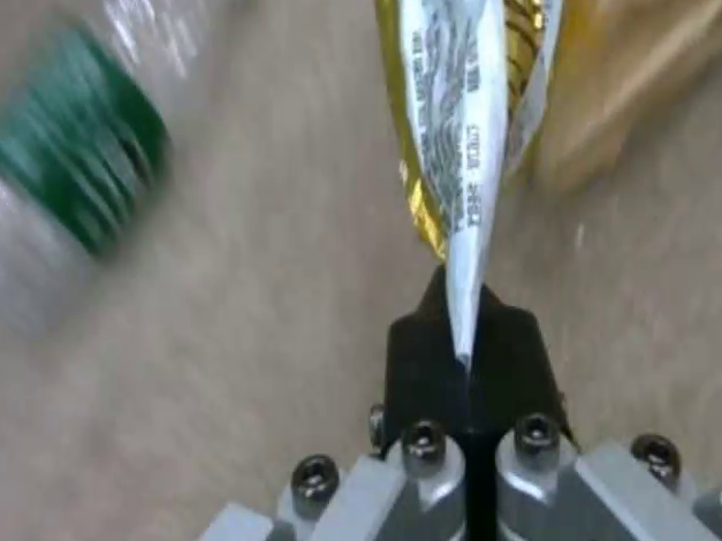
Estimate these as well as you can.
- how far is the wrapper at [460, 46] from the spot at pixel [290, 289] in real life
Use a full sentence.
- The real-world distance between the spot at pixel [290, 289] and the wrapper at [460, 46] is approximately 15 centimeters.
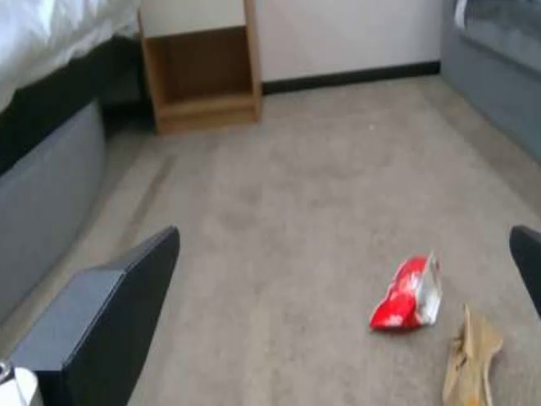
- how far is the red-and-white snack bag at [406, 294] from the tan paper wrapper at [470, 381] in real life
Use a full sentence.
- The real-world distance between the tan paper wrapper at [470, 381] and the red-and-white snack bag at [406, 294] is approximately 17 centimeters.
